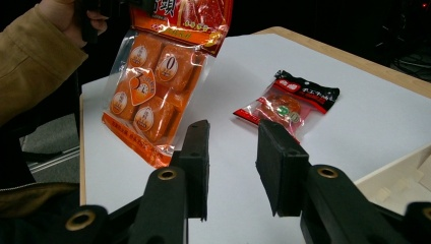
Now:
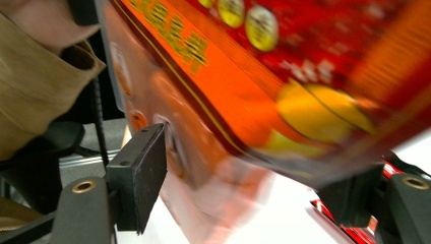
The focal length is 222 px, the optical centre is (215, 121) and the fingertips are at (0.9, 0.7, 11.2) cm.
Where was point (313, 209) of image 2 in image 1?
[236, 118]
